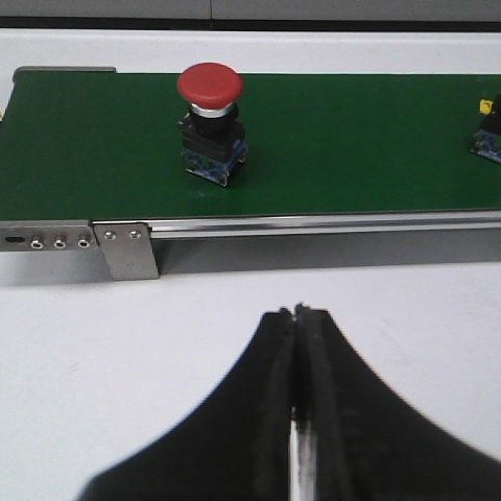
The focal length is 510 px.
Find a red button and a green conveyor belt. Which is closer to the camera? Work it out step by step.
Red button: at (211, 86), depth ~ 31.8 cm
Green conveyor belt: at (90, 141), depth ~ 37.8 cm
Depths: 31.8 < 37.8
Closer: red button
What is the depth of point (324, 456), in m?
0.07
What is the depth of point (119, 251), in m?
0.36
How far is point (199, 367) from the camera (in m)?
0.35
